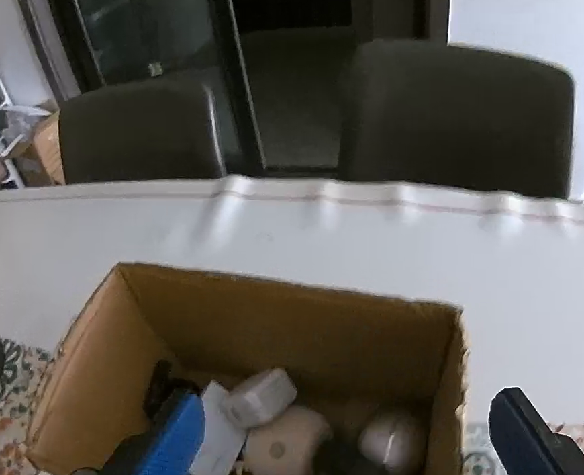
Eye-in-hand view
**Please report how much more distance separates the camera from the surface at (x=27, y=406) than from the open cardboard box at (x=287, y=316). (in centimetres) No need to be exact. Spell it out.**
Twelve centimetres

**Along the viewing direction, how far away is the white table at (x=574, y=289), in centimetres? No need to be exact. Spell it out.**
Thirty-six centimetres

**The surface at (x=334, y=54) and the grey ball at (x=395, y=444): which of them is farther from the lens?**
The surface at (x=334, y=54)

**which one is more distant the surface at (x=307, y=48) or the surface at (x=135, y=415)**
The surface at (x=307, y=48)

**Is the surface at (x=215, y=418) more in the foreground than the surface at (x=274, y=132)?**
Yes

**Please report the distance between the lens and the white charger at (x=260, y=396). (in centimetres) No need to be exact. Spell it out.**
Twenty-nine centimetres

